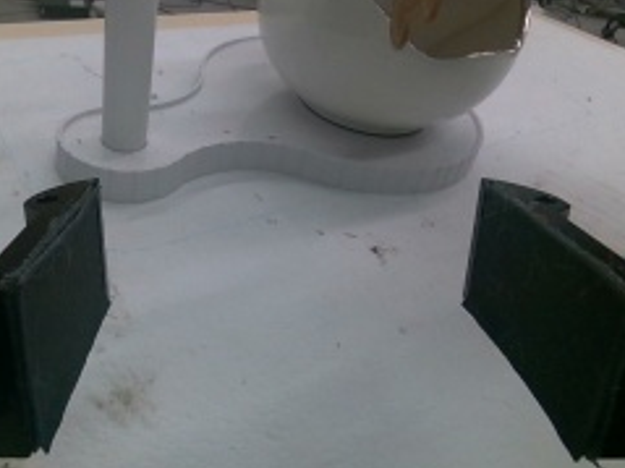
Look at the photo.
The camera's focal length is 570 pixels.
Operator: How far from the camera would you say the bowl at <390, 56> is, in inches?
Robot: 9.9 in
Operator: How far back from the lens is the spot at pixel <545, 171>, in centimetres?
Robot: 35.2 cm
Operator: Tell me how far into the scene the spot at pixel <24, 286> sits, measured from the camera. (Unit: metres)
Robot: 0.068 m
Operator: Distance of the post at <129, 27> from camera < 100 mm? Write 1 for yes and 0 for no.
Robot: 0
